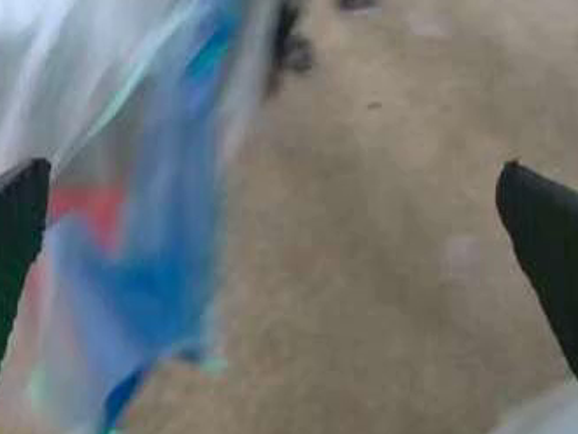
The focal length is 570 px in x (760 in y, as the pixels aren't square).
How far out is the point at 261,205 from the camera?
49.7 cm

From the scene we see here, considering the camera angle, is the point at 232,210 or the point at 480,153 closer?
the point at 232,210

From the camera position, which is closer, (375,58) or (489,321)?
(489,321)

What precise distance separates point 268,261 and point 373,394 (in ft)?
0.373

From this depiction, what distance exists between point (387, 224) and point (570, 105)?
0.755ft

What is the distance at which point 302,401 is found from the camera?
0.442 metres

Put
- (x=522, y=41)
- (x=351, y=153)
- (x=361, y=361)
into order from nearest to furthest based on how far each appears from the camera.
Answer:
(x=361, y=361) → (x=351, y=153) → (x=522, y=41)

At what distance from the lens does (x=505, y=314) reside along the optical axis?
0.501m

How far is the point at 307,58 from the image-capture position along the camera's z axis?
0.564 metres

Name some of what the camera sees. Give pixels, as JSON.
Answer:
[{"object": "garbage bag", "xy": [112, 53]}]

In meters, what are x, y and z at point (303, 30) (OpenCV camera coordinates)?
(0.015, -0.143, 0.577)

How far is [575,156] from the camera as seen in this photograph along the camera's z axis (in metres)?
0.577

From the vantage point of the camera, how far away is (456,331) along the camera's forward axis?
487 millimetres

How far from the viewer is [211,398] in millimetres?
430

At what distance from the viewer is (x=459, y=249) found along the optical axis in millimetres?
516

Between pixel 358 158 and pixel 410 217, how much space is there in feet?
0.202

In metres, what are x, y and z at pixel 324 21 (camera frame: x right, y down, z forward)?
(0.036, -0.151, 0.584)

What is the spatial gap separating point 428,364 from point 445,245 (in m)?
0.086
